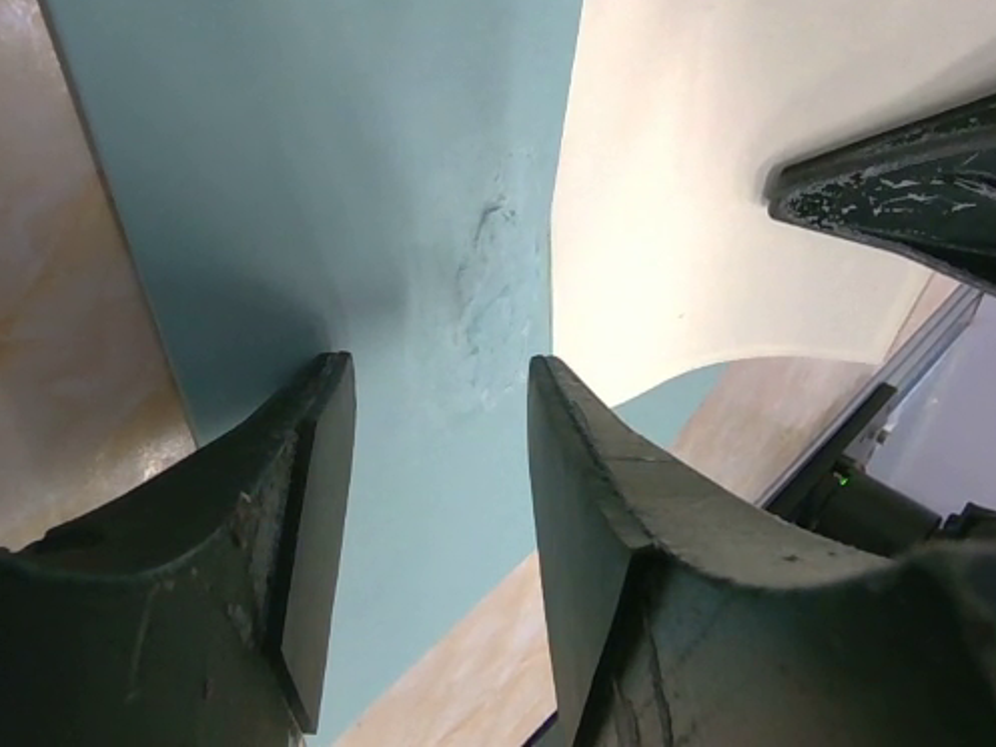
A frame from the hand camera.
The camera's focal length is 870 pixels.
Measured along the approach axis, the fingertips are short of the sheet near 796,25 by 6 centimeters.
In the photo, the sheet near 796,25 is found to the right of the gripper.
